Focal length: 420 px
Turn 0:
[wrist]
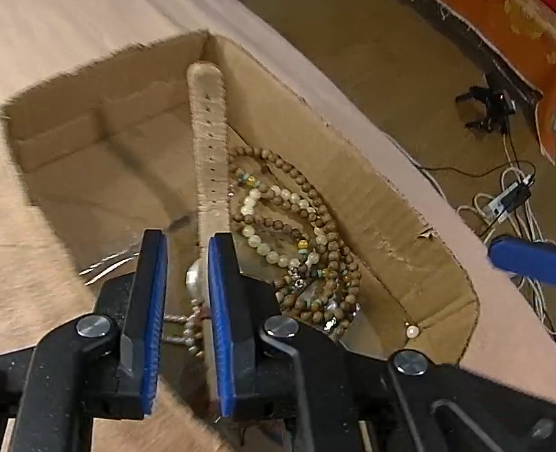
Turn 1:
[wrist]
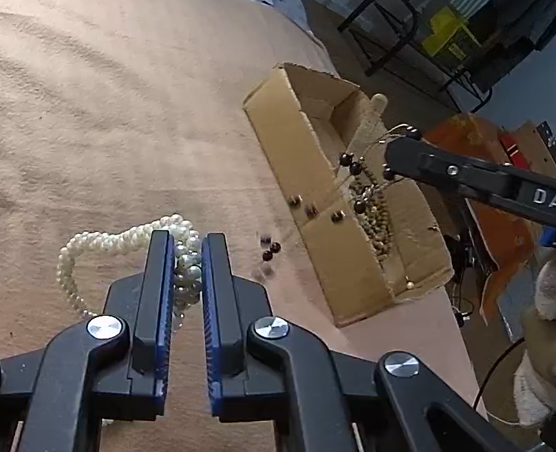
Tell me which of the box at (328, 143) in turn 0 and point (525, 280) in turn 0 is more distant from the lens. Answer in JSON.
{"value": "point (525, 280) in turn 0"}
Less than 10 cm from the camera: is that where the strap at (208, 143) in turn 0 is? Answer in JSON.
{"value": false}
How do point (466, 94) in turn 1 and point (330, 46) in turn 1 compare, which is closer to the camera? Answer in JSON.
{"value": "point (330, 46) in turn 1"}
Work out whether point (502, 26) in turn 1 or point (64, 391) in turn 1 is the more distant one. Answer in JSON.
{"value": "point (502, 26) in turn 1"}
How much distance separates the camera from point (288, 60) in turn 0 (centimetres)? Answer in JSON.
{"value_cm": 40.1}
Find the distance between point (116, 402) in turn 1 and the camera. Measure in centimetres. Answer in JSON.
{"value_cm": 7.1}
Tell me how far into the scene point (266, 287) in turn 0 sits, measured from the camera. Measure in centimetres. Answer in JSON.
{"value_cm": 10.3}
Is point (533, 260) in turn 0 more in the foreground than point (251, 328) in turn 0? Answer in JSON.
{"value": false}
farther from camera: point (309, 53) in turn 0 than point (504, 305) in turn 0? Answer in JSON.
{"value": true}
